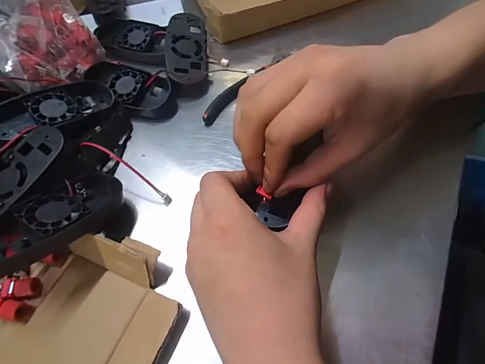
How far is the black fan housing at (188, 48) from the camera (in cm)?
35.0
